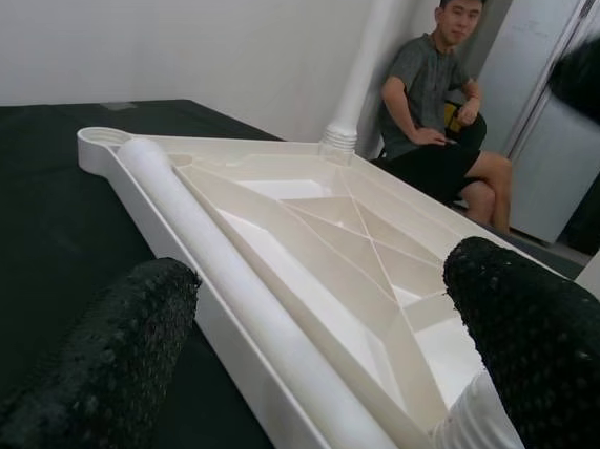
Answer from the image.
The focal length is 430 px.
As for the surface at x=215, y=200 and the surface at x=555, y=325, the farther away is the surface at x=215, y=200.
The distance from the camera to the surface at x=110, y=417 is 2.4 inches.
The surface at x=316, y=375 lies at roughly 8.9 inches from the camera.
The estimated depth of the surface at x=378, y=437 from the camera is 7.8 inches.
